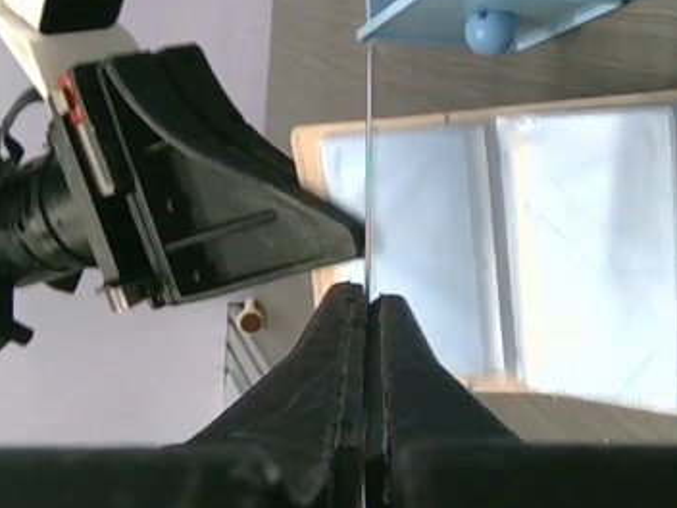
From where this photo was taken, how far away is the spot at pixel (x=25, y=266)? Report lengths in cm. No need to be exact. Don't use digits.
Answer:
Thirty-eight centimetres
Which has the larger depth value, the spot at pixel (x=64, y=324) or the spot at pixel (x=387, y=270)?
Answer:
The spot at pixel (x=64, y=324)
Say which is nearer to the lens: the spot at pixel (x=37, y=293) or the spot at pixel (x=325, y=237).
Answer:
The spot at pixel (x=325, y=237)
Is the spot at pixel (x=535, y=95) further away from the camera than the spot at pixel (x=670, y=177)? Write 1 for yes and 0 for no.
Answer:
1
